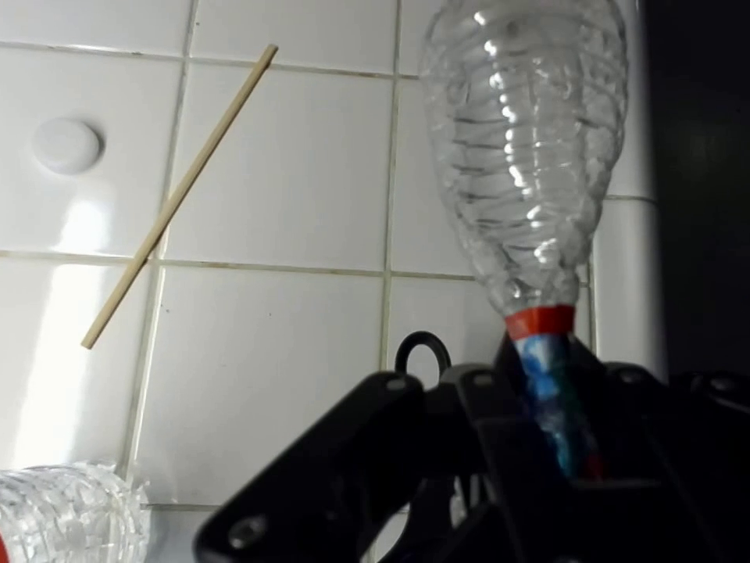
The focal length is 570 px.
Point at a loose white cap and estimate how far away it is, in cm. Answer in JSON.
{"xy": [67, 146], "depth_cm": 29.4}
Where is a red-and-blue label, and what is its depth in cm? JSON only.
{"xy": [545, 360], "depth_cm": 13.3}
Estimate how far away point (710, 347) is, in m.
1.21
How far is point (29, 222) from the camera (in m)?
0.29
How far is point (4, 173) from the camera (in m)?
0.29
